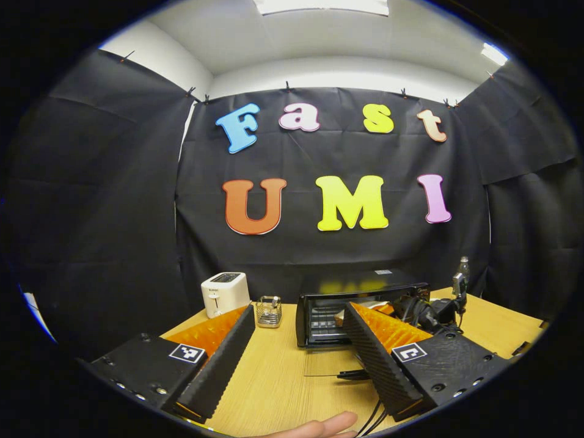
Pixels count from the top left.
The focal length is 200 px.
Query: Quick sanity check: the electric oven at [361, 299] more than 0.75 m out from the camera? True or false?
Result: False.
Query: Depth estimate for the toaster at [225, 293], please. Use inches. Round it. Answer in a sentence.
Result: The depth of the toaster at [225, 293] is 23 in.
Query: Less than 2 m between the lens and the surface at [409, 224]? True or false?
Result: True.
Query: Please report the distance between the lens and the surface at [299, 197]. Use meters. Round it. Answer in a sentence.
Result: Looking through the camera, the surface at [299, 197] is about 0.92 m away.
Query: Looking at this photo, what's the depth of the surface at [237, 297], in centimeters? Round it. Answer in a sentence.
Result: The surface at [237, 297] sits 61 cm from the camera.
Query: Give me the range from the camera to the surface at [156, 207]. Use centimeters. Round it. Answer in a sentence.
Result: The depth of the surface at [156, 207] is 86 cm.
